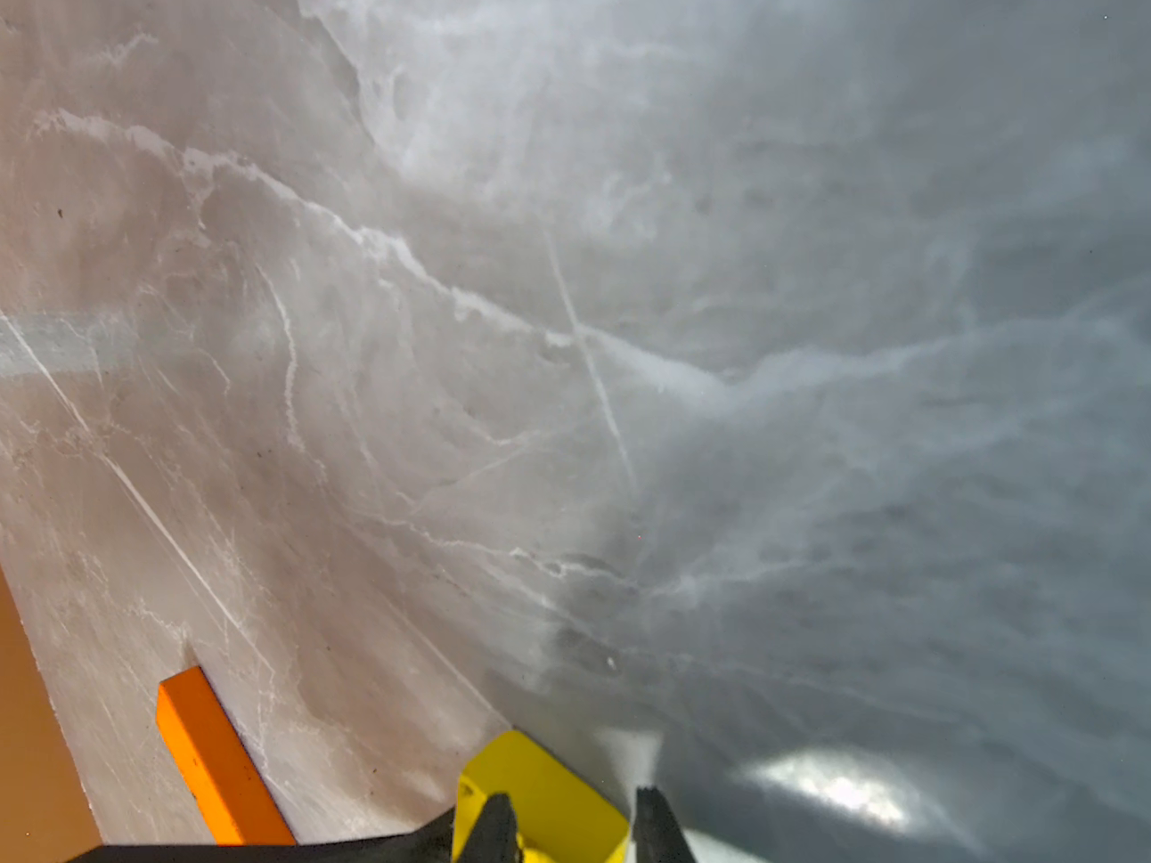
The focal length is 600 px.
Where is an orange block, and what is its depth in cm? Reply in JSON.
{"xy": [241, 815], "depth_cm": 21.0}
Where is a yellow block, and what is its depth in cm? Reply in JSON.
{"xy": [574, 829], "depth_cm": 10.3}
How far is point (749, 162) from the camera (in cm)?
6.9
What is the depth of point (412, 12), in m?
0.09
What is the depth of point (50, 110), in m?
0.20
